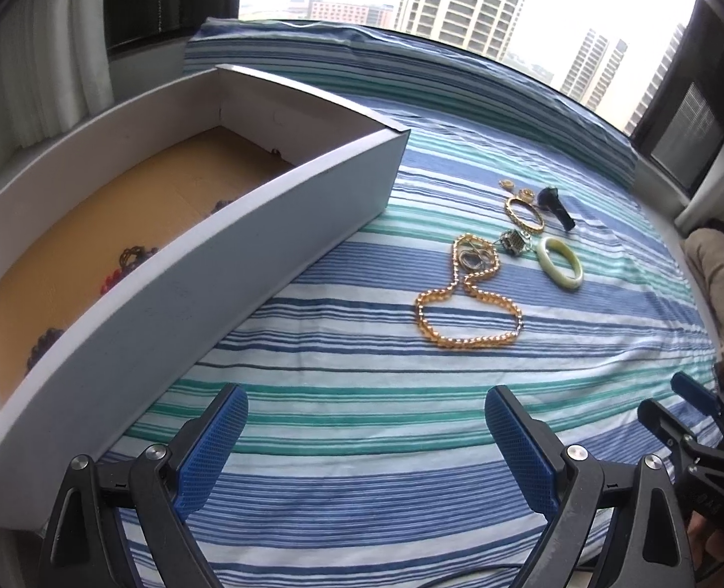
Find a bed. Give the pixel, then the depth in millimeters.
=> (367, 495), 170 millimeters
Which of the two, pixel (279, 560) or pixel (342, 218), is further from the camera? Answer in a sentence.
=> That's pixel (342, 218).
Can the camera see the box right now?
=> yes
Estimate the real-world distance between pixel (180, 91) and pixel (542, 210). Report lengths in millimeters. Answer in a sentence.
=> The distance is about 550 millimeters.
